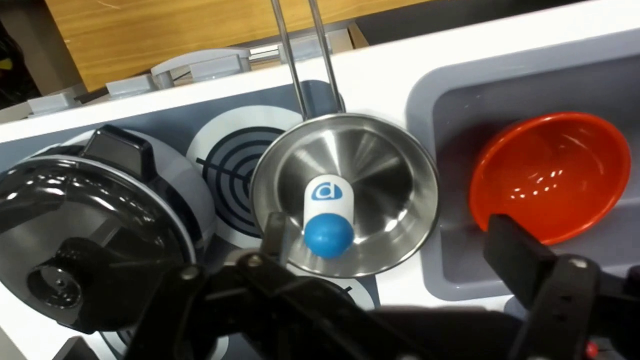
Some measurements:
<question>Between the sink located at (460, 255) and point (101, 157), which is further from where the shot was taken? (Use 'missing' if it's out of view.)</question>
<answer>sink located at (460, 255)</answer>
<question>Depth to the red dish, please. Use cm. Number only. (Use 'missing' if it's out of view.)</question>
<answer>29.5</answer>
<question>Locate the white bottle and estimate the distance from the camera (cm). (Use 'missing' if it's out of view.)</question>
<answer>(328, 208), 21.3 centimeters</answer>
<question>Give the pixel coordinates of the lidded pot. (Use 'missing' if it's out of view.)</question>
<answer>(115, 210)</answer>
